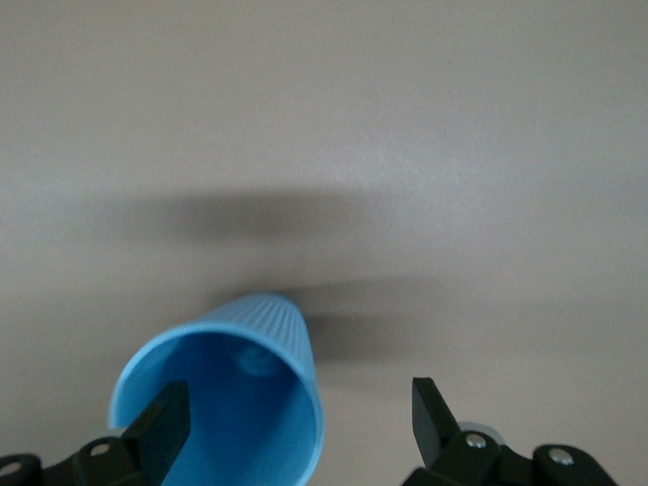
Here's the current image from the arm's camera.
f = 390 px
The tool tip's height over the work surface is 8.6 cm.
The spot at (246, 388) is 2.0 cm above the work surface.
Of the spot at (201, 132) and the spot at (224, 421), the spot at (224, 421) is higher.
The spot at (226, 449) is 7.2 cm above the work surface.
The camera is 24.1 cm above the work surface.
